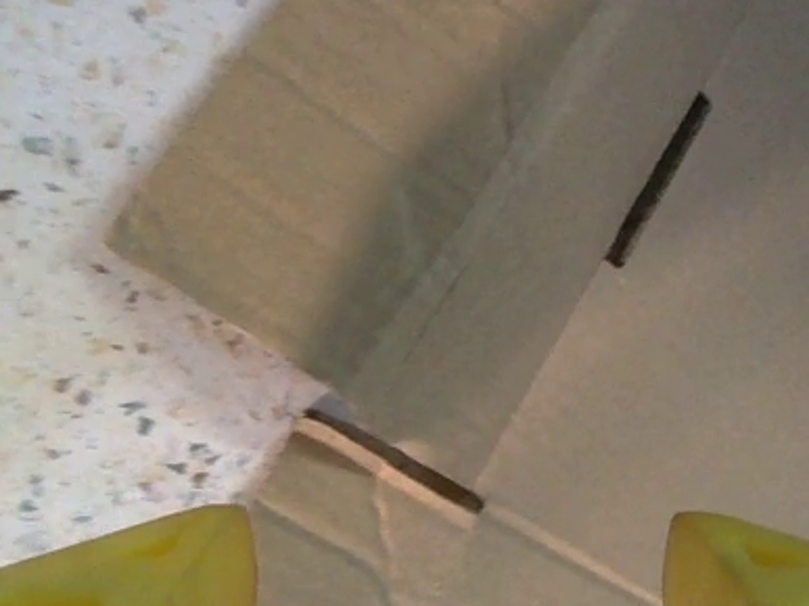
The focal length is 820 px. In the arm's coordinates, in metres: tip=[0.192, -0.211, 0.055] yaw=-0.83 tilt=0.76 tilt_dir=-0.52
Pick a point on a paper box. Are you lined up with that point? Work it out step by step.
Paper box: pixel (408, 571)
Spot straight below the gripper: (265, 421)
Offset right in the image ≈ 0.021 m
Offset up in the image ≈ -0.032 m
Image right, in the arm's axes = (cos(yaw), sin(yaw)) = (cos(-0.83), sin(-0.83)) = (0.675, -0.738)
Image up, in the arm's axes = (-sin(yaw), cos(yaw)) = (0.738, 0.675)
Move = offset right × image right + offset up × image up = 0.021 × (0.675, -0.738) + (-0.032) × (0.738, 0.675) = (-0.009, -0.037) m
Target = tip + move = (0.192, -0.211) + (-0.009, -0.037) = (0.183, -0.248) m
Distance to move = √((-0.009)² + (-0.037)²) = 0.038 m
Lined up (within 0.02 m)? 0.038 ≥ 0.02, so no
